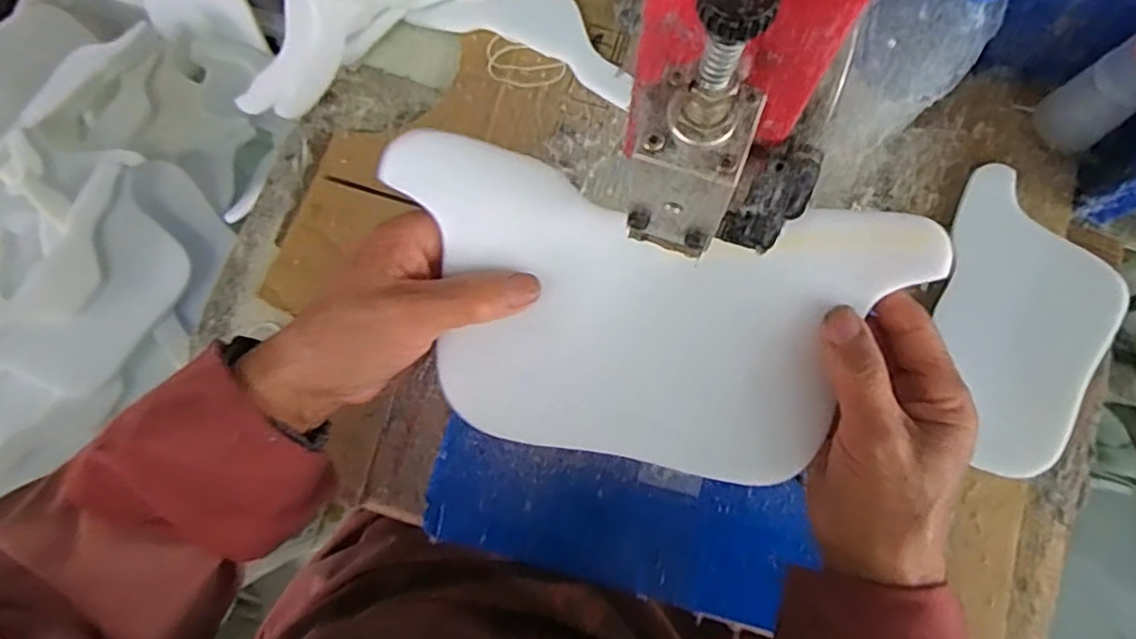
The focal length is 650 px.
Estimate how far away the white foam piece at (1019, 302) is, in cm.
50.1
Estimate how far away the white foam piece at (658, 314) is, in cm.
31.7
